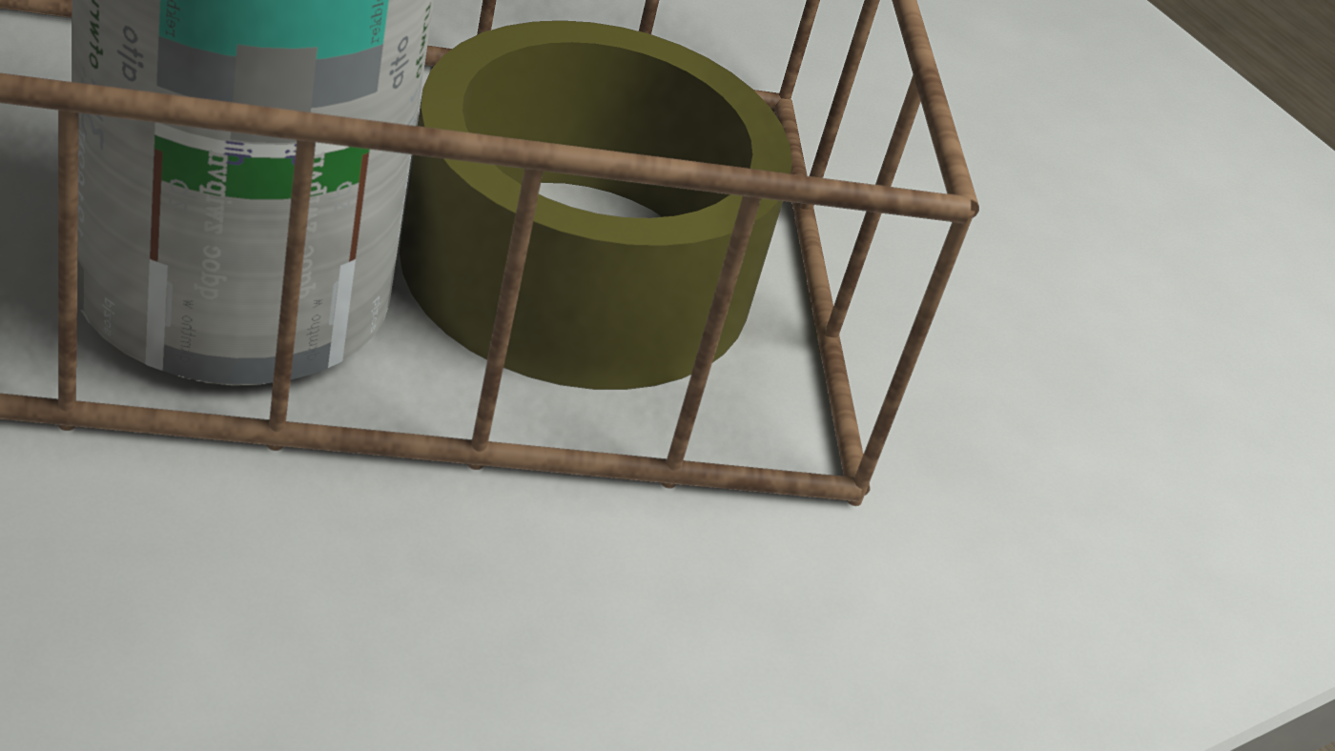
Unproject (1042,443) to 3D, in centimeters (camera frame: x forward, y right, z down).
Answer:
(52.3, 10.0, 1.8)

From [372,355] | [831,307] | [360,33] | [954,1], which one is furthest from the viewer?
[954,1]

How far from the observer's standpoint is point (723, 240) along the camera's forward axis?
48.2 centimetres

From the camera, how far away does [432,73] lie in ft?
1.662

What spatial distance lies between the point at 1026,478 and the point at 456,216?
16.2cm

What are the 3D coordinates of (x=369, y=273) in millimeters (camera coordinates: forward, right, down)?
(470, -71, -25)

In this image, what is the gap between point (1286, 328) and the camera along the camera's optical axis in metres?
0.585

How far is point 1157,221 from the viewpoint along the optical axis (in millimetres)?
613

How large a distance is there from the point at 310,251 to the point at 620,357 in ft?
0.289

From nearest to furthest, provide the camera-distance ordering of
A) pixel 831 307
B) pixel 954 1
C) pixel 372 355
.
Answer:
pixel 372 355, pixel 831 307, pixel 954 1

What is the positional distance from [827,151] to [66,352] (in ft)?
0.726

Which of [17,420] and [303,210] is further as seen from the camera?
[17,420]

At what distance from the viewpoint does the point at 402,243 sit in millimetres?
520

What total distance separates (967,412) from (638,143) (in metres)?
0.119

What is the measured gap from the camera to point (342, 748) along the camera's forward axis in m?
0.405

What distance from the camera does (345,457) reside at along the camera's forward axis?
46.6cm

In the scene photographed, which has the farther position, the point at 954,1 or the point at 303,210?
the point at 954,1

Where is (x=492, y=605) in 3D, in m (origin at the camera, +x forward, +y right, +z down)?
(0.442, -0.039, 0.052)

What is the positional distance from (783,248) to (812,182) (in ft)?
0.464

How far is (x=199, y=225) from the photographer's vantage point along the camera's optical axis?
0.436 metres

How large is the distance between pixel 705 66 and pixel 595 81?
0.101 ft

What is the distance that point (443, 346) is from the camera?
0.502 meters

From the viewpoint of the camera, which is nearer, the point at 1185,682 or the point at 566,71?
the point at 1185,682
